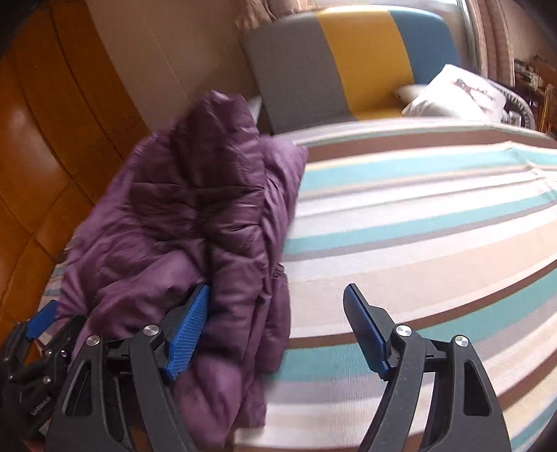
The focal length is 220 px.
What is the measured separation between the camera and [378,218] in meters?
0.209

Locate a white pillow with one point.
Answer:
(455,90)

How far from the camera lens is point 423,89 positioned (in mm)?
675

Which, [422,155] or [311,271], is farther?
[422,155]

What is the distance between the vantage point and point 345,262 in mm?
183

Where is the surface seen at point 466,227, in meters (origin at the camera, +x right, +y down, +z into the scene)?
(0.193, 0.001, 0.163)

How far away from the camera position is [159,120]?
1.302 m

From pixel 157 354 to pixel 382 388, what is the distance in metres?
0.129

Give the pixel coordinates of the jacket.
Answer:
(193, 221)

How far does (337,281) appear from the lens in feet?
0.565

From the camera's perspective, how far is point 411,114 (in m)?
0.588

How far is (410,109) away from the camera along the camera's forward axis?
588mm

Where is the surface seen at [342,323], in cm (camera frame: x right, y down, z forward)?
(4.7, 7.1, 14.4)

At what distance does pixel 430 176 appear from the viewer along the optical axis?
239mm

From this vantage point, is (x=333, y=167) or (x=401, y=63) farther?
(x=401, y=63)

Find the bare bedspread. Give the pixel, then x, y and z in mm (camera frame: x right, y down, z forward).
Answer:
[438,214], at (171, -13, 189)

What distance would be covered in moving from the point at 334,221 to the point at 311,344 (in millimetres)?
128

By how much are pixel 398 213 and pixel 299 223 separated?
109 millimetres

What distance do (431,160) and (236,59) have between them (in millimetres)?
1262

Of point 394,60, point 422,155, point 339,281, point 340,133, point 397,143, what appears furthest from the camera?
point 394,60
